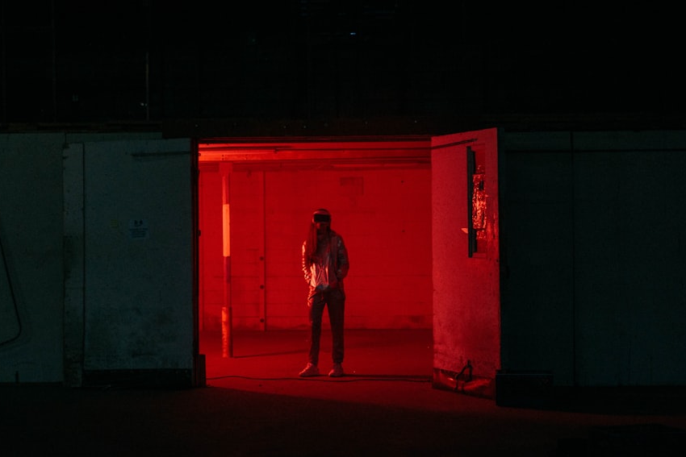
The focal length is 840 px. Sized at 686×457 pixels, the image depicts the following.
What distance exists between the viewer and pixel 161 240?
8.98 meters

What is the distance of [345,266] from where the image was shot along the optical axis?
32.3ft

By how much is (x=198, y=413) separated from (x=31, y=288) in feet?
9.38

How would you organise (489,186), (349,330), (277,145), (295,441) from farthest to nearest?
(349,330), (277,145), (489,186), (295,441)

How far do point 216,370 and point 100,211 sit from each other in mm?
2512

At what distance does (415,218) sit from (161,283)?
6.34 meters

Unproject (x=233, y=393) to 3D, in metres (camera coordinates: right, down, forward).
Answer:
(-1.14, 1.72, 8.67)

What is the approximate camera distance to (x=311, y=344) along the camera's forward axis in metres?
9.80

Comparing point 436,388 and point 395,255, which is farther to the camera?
point 395,255

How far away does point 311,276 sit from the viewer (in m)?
9.90

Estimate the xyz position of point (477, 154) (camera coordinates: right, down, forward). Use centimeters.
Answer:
(141, -78, 883)

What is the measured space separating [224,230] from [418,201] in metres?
4.17

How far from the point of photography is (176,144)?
29.5 feet

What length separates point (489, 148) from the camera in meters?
8.27

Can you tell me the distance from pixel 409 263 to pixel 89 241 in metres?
6.61

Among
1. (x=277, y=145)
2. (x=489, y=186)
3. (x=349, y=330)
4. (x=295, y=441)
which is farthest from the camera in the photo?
(x=349, y=330)

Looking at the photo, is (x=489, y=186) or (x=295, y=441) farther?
(x=489, y=186)

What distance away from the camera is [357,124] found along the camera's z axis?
9135 mm

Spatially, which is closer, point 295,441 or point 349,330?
point 295,441

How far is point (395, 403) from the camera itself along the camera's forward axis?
26.8 feet

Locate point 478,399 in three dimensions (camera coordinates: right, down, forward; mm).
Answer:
(1365, 1718, 8406)

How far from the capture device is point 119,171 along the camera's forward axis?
355 inches

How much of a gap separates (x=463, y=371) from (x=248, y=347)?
4.52 meters
